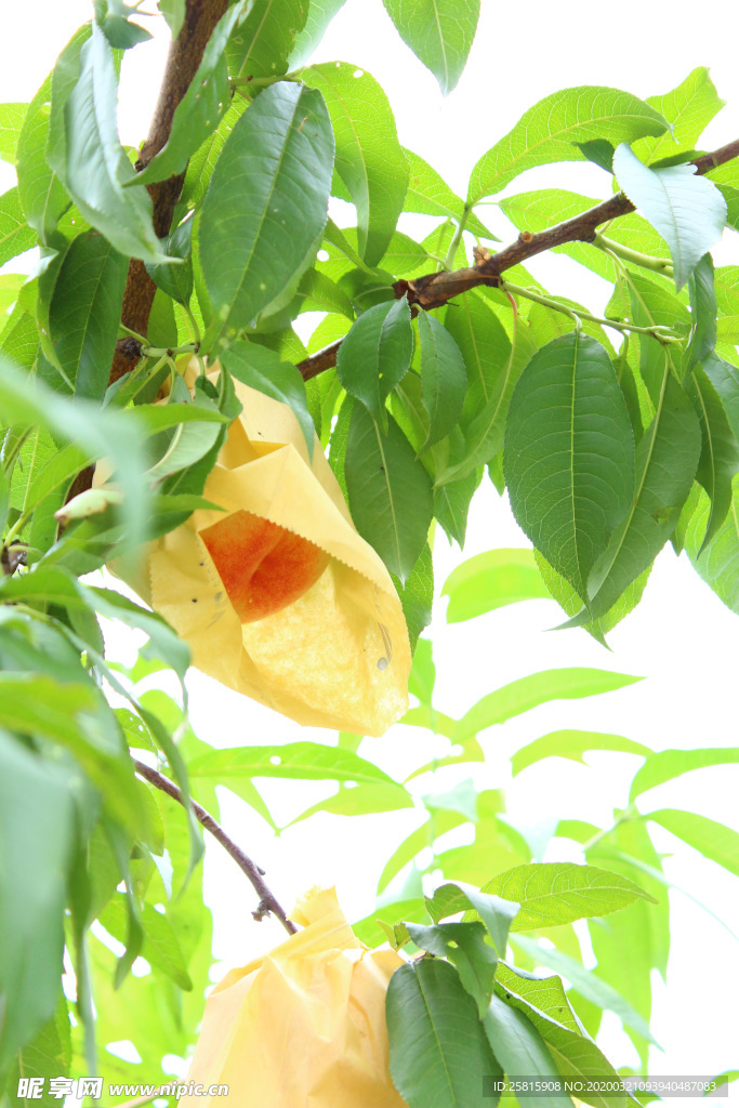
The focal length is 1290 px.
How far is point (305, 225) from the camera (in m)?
0.448
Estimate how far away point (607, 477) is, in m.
0.531
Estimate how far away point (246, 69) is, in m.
0.493
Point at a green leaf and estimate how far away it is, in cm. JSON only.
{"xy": [568, 456], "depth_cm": 53.9}
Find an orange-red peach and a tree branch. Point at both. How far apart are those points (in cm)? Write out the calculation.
Orange-red peach: at (262, 563), depth ≈ 55.5 cm
Tree branch: at (228, 844), depth ≈ 59.7 cm
Offset across the image ≈ 13.2 cm
Depth offset = 59.7 − 55.5 = 4.2 cm
Straight-line distance = √(offset across the image² + depth offset²) = √(13.2² + 4.2²) = 13.9 cm
